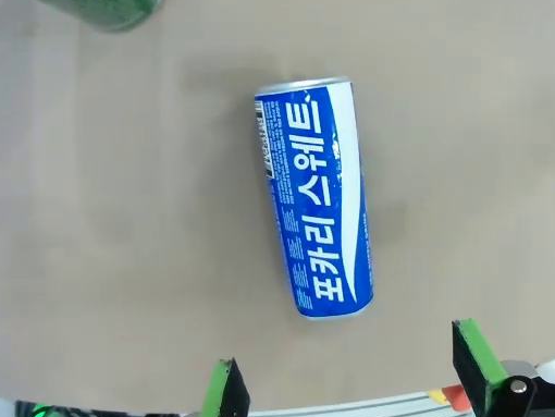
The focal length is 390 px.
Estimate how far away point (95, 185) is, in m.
0.212
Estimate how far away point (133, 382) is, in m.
0.259
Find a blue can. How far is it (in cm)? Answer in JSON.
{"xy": [306, 118], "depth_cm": 18.3}
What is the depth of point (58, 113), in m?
0.192
